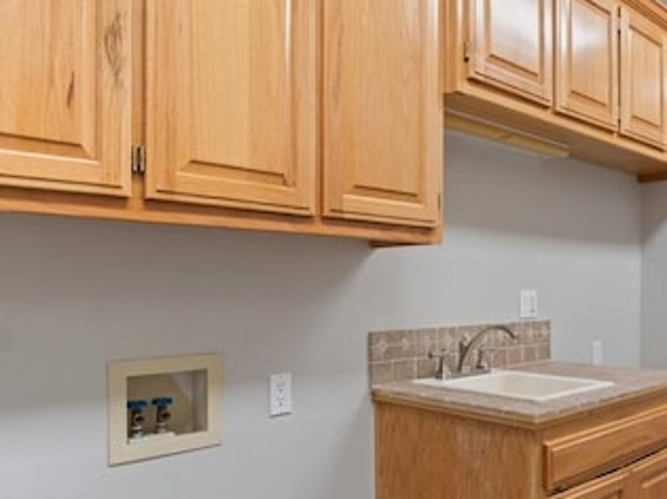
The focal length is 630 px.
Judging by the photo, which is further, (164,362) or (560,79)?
(560,79)

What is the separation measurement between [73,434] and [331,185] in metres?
0.86

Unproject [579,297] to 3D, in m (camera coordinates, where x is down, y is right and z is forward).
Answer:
(0.23, 1.17, 2.81)

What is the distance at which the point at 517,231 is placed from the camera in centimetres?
256

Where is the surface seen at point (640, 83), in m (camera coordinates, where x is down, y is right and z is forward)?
(-0.70, 1.29, 2.51)

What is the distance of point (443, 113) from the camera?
1.99 meters

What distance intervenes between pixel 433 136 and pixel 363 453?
105 cm

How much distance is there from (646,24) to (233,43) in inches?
76.3

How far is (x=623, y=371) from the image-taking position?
2.28m

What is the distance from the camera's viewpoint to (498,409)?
1.64 metres

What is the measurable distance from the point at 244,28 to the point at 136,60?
10.5 inches

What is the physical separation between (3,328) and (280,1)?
971 mm

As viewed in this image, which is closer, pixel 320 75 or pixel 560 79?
pixel 320 75

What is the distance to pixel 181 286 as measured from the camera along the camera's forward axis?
1.74 m

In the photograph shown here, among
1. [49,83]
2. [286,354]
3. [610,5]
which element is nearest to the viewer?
[49,83]

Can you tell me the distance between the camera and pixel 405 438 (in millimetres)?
1958

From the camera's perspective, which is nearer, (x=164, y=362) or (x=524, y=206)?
(x=164, y=362)

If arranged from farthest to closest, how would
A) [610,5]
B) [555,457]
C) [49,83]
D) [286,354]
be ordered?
[610,5], [286,354], [555,457], [49,83]

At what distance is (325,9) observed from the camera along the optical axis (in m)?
1.63

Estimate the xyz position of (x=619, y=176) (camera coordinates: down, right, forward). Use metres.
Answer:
(-0.38, 1.48, 3.06)

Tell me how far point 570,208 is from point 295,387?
1619 mm

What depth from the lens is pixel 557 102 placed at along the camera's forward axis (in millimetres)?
2123

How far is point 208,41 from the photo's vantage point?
4.75 ft
